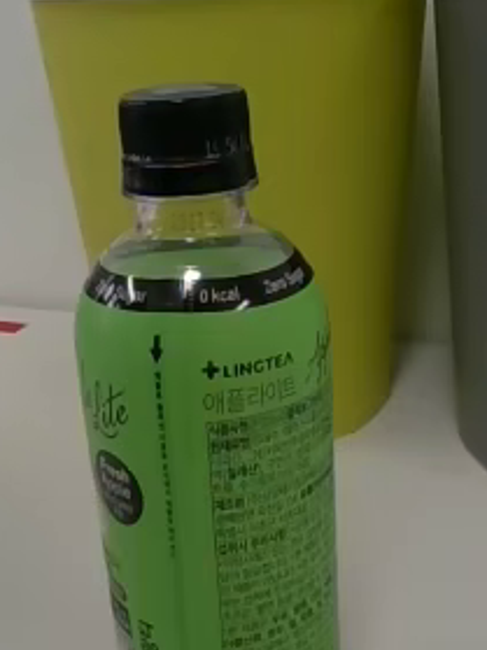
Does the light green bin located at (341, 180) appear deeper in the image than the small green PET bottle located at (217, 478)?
yes
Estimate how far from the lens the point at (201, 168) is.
around 20.0 centimeters
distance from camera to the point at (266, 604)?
around 22.6 centimeters
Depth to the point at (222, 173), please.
around 20.3 centimeters
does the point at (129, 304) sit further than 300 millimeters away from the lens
no
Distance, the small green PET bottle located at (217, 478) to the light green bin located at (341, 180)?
around 24.1 centimeters
